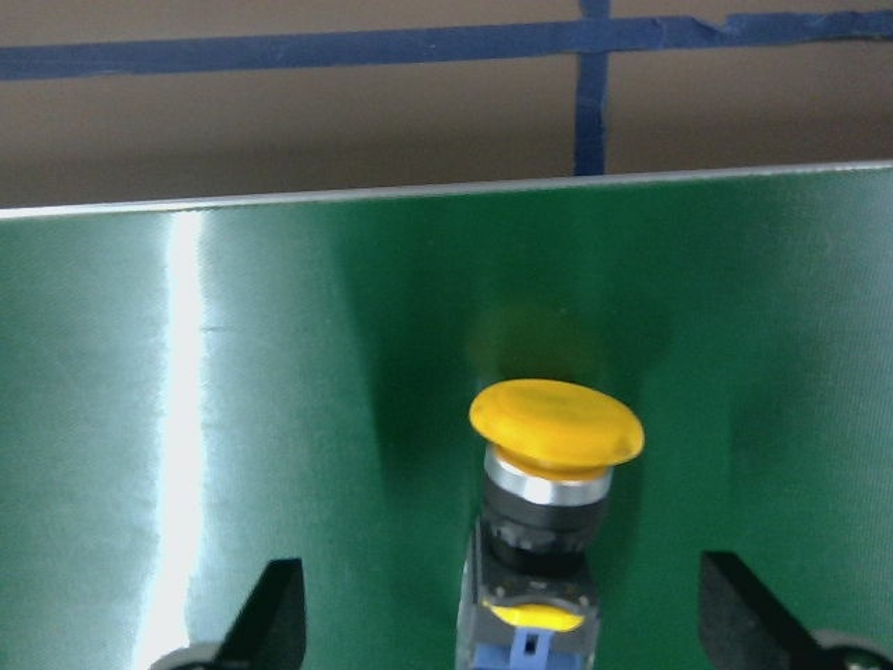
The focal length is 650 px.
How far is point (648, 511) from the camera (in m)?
0.172
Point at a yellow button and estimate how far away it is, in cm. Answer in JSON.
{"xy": [553, 429], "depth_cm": 14.7}
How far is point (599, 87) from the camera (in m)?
0.210
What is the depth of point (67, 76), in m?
0.210
